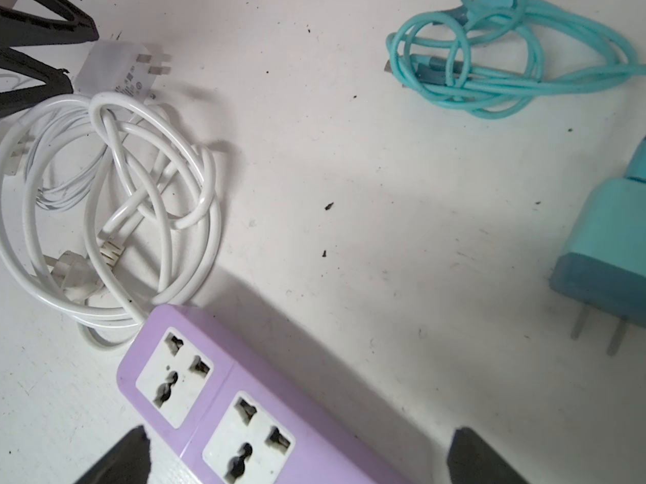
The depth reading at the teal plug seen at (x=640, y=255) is 127 mm.
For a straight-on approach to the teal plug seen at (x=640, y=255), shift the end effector 125 mm to the right and 29 mm up.
